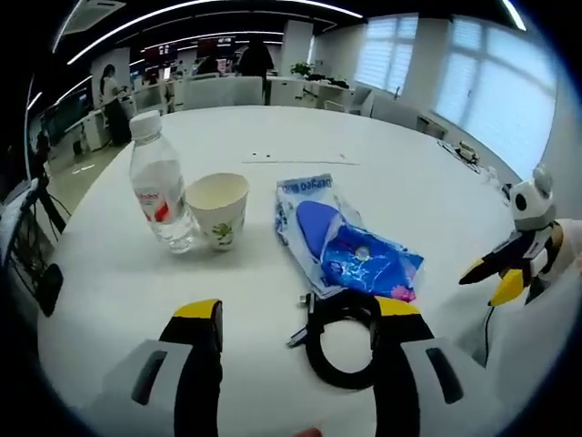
- What's the front-to-back distance from the surface at x=213, y=342 to the surface at x=250, y=157, relative to the camera, in cm? Answer in a sentence.
- With the surface at x=213, y=342 set to zero depth, the surface at x=250, y=157 sits at 35.0 centimeters.
- If you measured straight from the surface at x=337, y=158 to the surface at x=250, y=157 with a ruler, what would you get, in cm? Answer in a sentence.
- The Euclidean distance from the surface at x=337, y=158 to the surface at x=250, y=157 measures 21.9 centimeters.
- Can you tell how far the surface at x=337, y=158 is from the camera, in cm? Answer in a sentence.
- The depth at the surface at x=337, y=158 is 47.3 centimeters.
- Does the gap between the lens and the surface at x=377, y=74 exceed 490 centimeters? Answer yes or no.
- No
- How much more remote from the camera is the surface at x=201, y=82 than the surface at x=152, y=125, in cm? Answer in a sentence.
- The additional distance from the camera to the surface at x=201, y=82, beyond the surface at x=152, y=125, is 63.7 centimeters.
